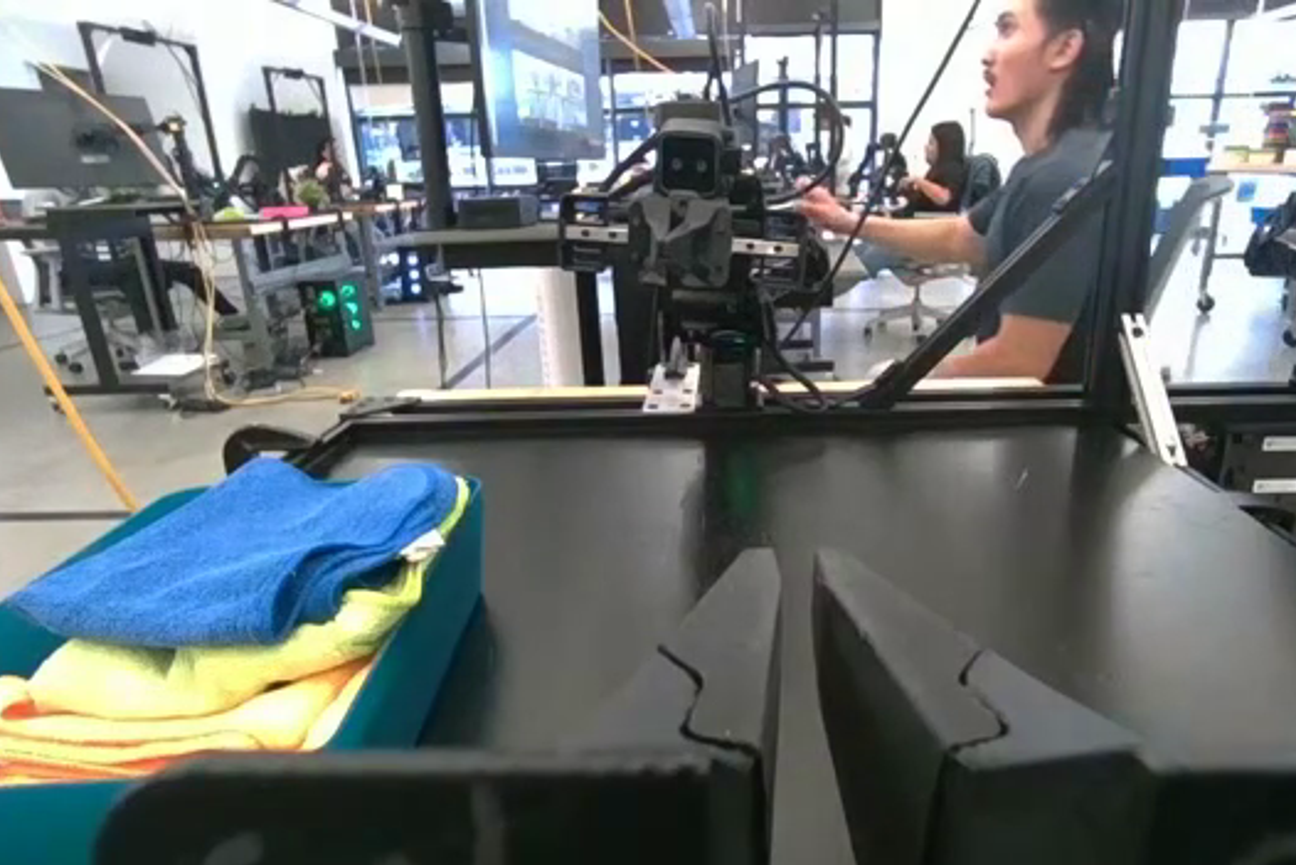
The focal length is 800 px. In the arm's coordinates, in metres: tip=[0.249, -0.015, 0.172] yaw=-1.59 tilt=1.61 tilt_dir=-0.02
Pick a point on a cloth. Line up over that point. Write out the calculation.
Cloth: pixel (94, 678)
Spot straight below the gripper: below the picture
Offset right in the picture ≈ -0.254 m
Offset up in the picture ≈ 0.162 m
Picture right, in the arm's axes = (cos(yaw), sin(yaw)) = (cos(-1.59), sin(-1.59)) = (-0.019, -1.000)
Picture up, in the arm's axes = (-sin(yaw), cos(yaw)) = (1.000, -0.019)
Move = offset right × picture right + offset up × picture up = -0.254 × (-0.019, -1.000) + 0.162 × (1.000, -0.019) = (0.167, 0.251) m
Goal = tip + move = (0.249, -0.015) + (0.167, 0.251) = (0.416, 0.236) m
Distance to move = √(0.167² + 0.251²) = 0.301 m
Lined up to begin with (within 0.02 m)? 0.301 ≥ 0.02, so no
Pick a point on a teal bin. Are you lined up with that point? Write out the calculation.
Teal bin: pixel (13, 836)
Spot straight below the gripper: below the picture
Offset right in the picture ≈ -0.239 m
Offset up in the picture ≈ 0.103 m
Picture right, in the arm's axes = (cos(yaw), sin(yaw)) = (cos(-1.59), sin(-1.59)) = (-0.019, -1.000)
Picture up, in the arm's axes = (-sin(yaw), cos(yaw)) = (1.000, -0.019)
Move = offset right × picture right + offset up × picture up = -0.239 × (-0.019, -1.000) + 0.103 × (1.000, -0.019) = (0.108, 0.237) m
Goal = tip + move = (0.249, -0.015) + (0.108, 0.237) = (0.357, 0.222) m
Distance to move = √(0.108² + 0.237²) = 0.260 m
Lined up (within 0.02 m)? 0.260 ≥ 0.02, so no
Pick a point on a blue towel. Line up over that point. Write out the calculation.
Blue towel: pixel (232, 570)
Spot straight below the gripper: below the picture
Offset right in the picture ≈ -0.213 m
Offset up in the picture ≈ 0.194 m
Picture right, in the arm's axes = (cos(yaw), sin(yaw)) = (cos(-1.59), sin(-1.59)) = (-0.019, -1.000)
Picture up, in the arm's axes = (-sin(yaw), cos(yaw)) = (1.000, -0.019)
Move = offset right × picture right + offset up × picture up = -0.213 × (-0.019, -1.000) + 0.194 × (1.000, -0.019) = (0.198, 0.209) m
Goal = tip + move = (0.249, -0.015) + (0.198, 0.209) = (0.447, 0.194) m
Distance to move = √(0.198² + 0.209²) = 0.288 m
Lined up to begin with (within 0.02 m)? 0.288 ≥ 0.02, so no
